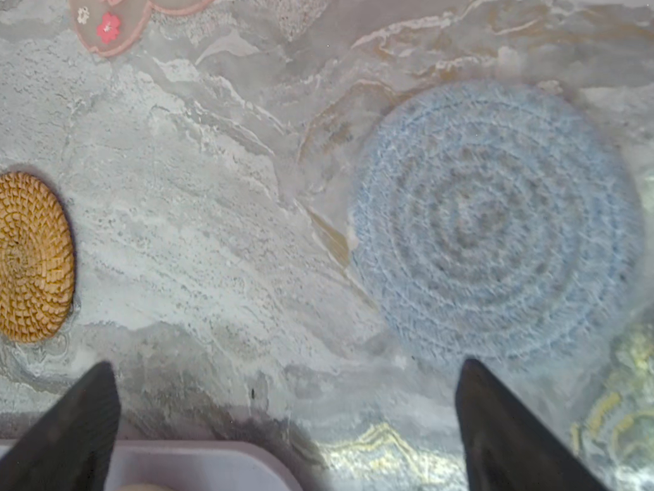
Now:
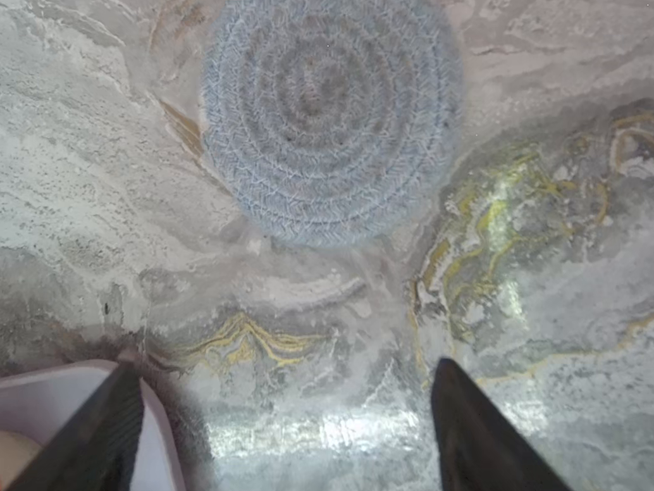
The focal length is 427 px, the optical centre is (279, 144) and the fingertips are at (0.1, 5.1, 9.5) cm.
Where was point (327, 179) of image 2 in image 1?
[483, 313]
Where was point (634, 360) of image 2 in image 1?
out of view
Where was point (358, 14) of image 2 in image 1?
[521, 152]
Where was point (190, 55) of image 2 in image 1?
[338, 170]
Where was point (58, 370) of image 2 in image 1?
[213, 447]
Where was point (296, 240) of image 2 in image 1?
[446, 367]
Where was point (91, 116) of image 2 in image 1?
[242, 216]
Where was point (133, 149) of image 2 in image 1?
[281, 252]
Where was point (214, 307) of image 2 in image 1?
[357, 412]
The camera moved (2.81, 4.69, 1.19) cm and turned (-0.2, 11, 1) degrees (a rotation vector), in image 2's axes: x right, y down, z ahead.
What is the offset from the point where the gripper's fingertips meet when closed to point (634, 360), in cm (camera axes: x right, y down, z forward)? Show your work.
In image 1: out of view, so can't triangulate
Depth ≈ 14.7 cm
Right of the camera ≈ 12.2 cm
Down from the camera ≈ 7.0 cm
Offset = (right, down, depth) - fingertips = (12.2, 7.0, 14.7) - (0.1, 5.1, 9.5) = (12.1, 1.9, 5.2) cm
If I closed now, would that point be between the fingertips? no
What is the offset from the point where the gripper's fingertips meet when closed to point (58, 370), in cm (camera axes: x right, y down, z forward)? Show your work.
In image 1: (213, 447)
Lens distortion: small, but non-square pixels can throw off triangulation
Depth ≈ 18.9 cm
Right of the camera ≈ -9.8 cm
Down from the camera ≈ 9.4 cm
Offset = (right, down, depth) - fingertips = (-9.8, 9.4, 18.9) - (0.1, 5.1, 9.5) = (-9.9, 4.3, 9.4) cm
If I closed now, would that point be between the fingertips? no
